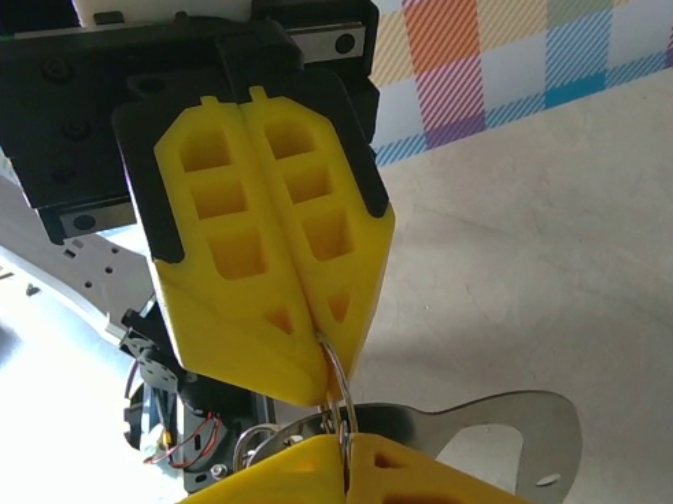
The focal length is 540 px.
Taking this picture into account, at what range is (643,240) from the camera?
1.707 feet

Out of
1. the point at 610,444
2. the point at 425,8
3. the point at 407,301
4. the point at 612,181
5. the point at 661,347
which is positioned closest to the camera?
the point at 610,444

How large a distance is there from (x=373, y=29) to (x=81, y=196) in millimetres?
94

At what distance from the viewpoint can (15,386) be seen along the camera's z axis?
606 millimetres

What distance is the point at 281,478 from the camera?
75mm

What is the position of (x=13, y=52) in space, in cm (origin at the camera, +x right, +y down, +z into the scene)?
(-6.8, -4.2, 11.4)

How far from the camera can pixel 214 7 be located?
13.8 cm

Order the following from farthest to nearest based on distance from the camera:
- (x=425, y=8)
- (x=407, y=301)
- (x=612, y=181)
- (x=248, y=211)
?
(x=425, y=8) → (x=612, y=181) → (x=407, y=301) → (x=248, y=211)

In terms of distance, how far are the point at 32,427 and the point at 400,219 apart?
0.460 m

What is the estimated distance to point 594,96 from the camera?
0.687 meters

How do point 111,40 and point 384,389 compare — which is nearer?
point 111,40

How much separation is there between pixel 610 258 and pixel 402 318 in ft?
0.685

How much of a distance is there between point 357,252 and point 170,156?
0.042m

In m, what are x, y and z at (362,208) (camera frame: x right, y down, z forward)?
(0.005, -0.009, 0.113)

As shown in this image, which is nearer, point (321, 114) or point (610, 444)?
point (321, 114)

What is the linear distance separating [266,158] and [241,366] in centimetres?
4.3

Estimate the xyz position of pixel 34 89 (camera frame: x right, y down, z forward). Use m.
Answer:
(-0.066, -0.036, 0.118)

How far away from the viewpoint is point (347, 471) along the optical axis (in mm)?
76

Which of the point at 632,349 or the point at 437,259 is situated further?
the point at 437,259

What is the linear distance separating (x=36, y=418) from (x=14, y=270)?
24.9 cm

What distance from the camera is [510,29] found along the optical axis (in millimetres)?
672

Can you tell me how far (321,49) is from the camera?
0.505 feet

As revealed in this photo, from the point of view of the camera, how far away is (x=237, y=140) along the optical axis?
0.374 ft
